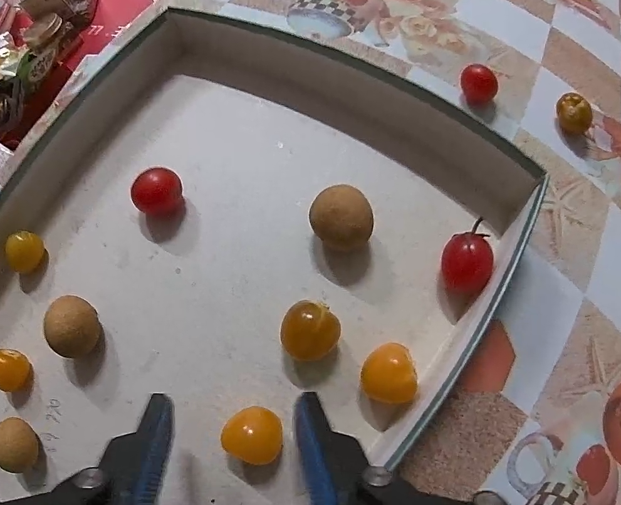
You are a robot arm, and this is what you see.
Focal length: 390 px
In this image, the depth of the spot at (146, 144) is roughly 18.4 centimetres.
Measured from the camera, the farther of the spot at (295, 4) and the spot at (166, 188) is the spot at (295, 4).
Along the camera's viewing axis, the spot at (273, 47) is 17.3 centimetres out.
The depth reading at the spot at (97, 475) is 6.3 centimetres.
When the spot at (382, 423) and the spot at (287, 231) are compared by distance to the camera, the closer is the spot at (382, 423).
